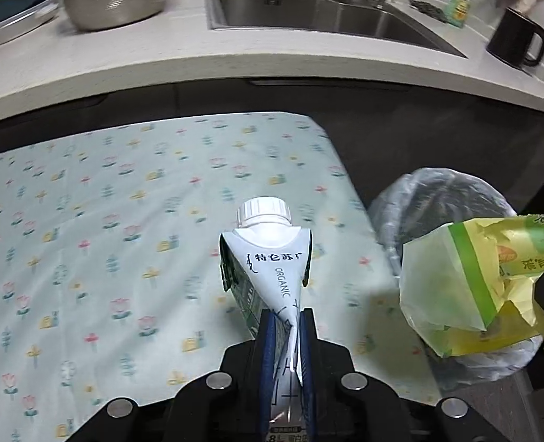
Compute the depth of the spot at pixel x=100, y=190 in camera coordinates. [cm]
33.0 cm
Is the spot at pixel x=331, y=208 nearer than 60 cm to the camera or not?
Yep
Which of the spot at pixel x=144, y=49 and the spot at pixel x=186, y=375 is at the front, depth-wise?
The spot at pixel x=186, y=375
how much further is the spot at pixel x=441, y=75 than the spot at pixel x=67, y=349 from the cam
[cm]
28.1 cm
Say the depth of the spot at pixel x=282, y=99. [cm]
50.5 cm
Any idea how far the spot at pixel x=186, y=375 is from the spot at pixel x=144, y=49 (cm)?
44.7 cm
